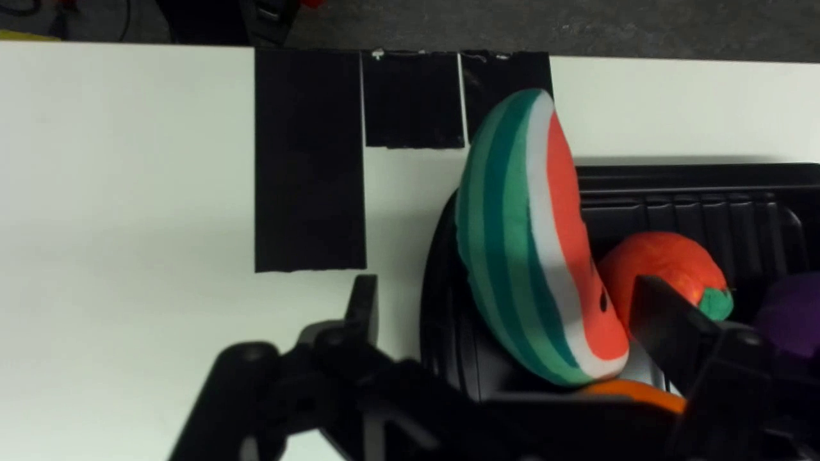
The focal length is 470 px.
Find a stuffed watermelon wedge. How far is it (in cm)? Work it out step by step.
Location: (531, 250)
Edges: (464, 265), (585, 227)
Span in pixels = √((585 − 464)² + (265 − 227)²) = 127 px
Actual span ≈ 4.5 cm
Distance from the camera = focal length × actual span ÷ span in pixels = 470 × 4.5 ÷ 127 = 16.7 cm
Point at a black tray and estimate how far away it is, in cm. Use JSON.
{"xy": [691, 183], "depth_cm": 23.5}
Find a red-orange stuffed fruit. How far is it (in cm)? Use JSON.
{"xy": [664, 263], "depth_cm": 20.2}
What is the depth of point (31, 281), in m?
0.193
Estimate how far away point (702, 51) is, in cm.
113.9
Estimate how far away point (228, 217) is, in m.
0.212
